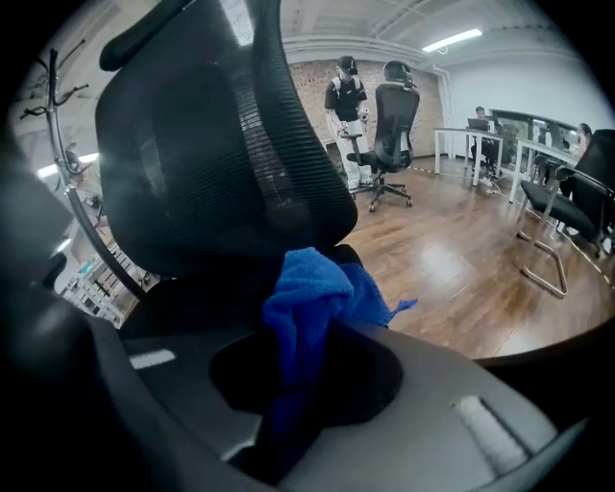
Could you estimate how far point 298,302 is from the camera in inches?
3.17

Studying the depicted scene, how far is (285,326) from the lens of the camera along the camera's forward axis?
76 millimetres

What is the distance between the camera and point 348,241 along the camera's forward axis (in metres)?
1.04

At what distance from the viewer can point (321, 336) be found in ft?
0.26

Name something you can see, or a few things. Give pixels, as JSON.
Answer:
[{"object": "mesh backrest", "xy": [212, 144]}, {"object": "person", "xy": [345, 91]}, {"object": "cloth", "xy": [313, 287]}]

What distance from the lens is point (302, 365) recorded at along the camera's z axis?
0.07 meters
